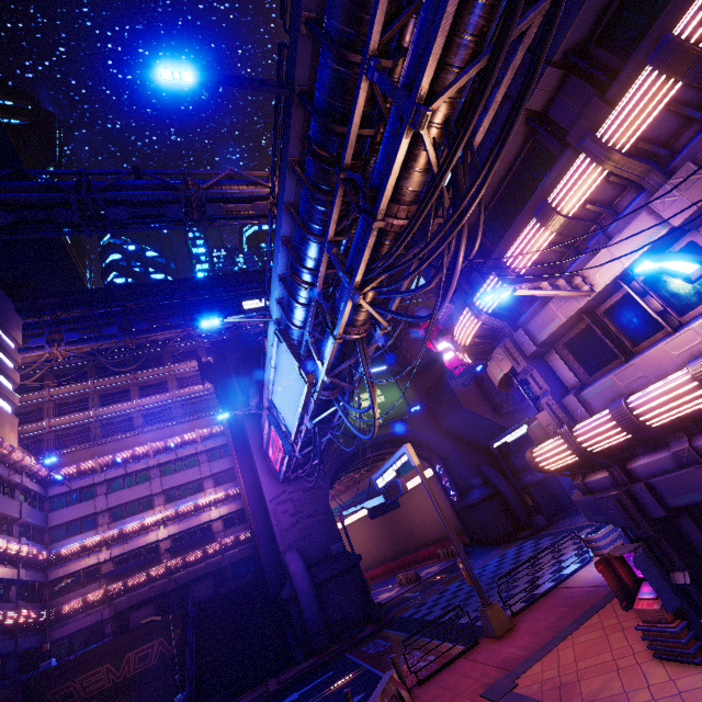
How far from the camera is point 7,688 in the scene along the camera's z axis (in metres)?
23.3

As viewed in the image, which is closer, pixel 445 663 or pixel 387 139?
pixel 387 139

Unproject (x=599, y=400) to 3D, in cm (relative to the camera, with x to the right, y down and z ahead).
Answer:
(628, 126, 887)

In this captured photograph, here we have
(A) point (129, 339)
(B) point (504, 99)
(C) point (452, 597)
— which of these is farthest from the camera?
(A) point (129, 339)

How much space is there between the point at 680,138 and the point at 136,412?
5694 cm

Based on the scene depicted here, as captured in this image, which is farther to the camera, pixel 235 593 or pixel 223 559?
pixel 223 559

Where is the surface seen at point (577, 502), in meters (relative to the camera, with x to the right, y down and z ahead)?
(6.78, 4.54, 10.50)

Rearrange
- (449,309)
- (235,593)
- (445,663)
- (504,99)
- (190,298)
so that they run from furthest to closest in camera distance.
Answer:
1. (449,309)
2. (190,298)
3. (235,593)
4. (445,663)
5. (504,99)

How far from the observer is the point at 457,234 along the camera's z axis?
7.69 m

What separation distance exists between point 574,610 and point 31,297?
61108mm

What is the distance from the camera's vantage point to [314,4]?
832cm

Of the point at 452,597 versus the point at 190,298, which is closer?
the point at 452,597

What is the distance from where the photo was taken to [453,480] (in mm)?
34875

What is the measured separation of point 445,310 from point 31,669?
7004 cm

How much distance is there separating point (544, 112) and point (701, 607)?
11.9m

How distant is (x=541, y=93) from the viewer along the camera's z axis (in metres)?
8.66

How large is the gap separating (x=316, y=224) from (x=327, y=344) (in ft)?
15.8

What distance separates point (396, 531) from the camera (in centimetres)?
4525

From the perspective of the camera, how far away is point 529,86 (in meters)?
5.26

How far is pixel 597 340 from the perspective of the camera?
9.30 metres

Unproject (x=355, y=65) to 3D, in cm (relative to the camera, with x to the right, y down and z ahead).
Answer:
(11, -660, 811)

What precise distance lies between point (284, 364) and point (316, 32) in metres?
11.9

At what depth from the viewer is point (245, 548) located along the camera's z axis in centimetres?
3669
